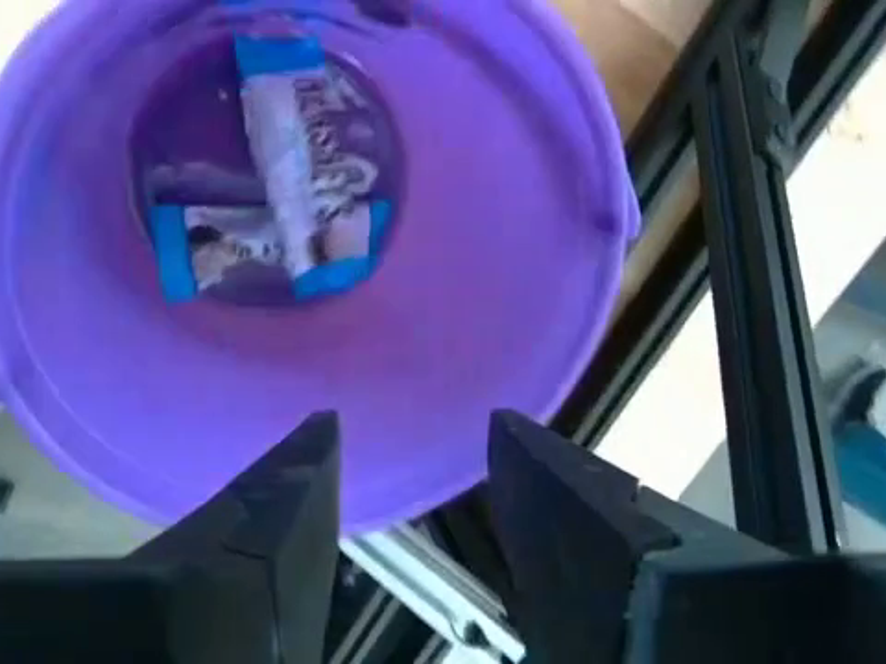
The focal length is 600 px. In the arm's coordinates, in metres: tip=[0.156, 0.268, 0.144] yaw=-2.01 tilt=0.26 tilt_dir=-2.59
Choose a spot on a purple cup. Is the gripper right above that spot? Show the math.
Purple cup: at (502, 351)
Going straight down, the gripper lands at: (316, 210)
Error right in the picture ~ 0.044 m
Error up in the picture ~ -0.023 m
Picture right, in the arm's axes = (cos(yaw), sin(yaw)) = (cos(-2.01), sin(-2.01)) = (-0.425, -0.905)
Picture up, in the arm's axes = (-sin(yaw), cos(yaw)) = (0.905, -0.425)
Move = error right * picture right + error up * picture up = 0.044 * (-0.425, -0.905) + (-0.023) * (0.905, -0.425) = (-0.040, -0.030) m
New position = tip + move = (0.156, 0.268) + (-0.040, -0.030) = (0.116, 0.238) m
Length of the move = sqrt((-0.040)**2 + (-0.030)**2) = 0.050 m
Lined up (within 0.02 m)? 0.050 >= 0.02, so no
